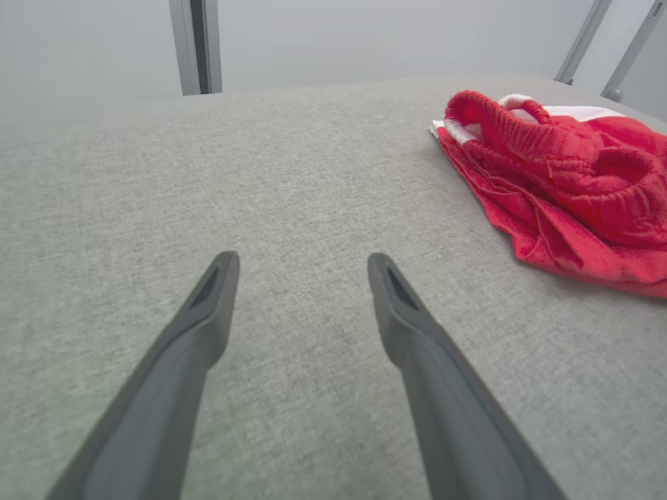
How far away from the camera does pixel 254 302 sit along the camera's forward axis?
12.7cm

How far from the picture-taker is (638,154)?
16.4cm

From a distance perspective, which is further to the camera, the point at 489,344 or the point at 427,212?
the point at 427,212

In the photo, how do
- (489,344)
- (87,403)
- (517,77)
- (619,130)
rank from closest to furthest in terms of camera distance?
(87,403) < (489,344) < (619,130) < (517,77)

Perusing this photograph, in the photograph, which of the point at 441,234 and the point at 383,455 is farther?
the point at 441,234

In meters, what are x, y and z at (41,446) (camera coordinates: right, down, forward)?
(-0.080, 0.055, 0.087)

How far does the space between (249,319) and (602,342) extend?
13.6 cm

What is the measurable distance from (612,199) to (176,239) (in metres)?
0.20

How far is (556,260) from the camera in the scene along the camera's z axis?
153 millimetres

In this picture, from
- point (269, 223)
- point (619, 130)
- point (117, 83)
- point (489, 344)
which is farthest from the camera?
point (117, 83)

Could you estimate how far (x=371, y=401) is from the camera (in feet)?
0.36

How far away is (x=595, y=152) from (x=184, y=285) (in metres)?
0.20

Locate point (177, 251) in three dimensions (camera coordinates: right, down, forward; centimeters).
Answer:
(-6.6, 0.1, 14.0)

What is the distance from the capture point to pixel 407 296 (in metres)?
0.09

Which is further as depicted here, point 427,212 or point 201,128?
point 201,128

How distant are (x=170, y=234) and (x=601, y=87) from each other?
125.8 centimetres

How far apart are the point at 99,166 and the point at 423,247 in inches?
7.01

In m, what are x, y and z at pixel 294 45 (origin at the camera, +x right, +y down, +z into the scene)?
(-0.069, -0.370, 0.594)

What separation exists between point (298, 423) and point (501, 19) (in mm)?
966

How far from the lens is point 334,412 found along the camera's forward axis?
0.344 feet

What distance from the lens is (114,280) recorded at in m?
0.13

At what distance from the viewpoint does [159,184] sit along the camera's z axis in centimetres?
17.1

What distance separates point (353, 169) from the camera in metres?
0.20
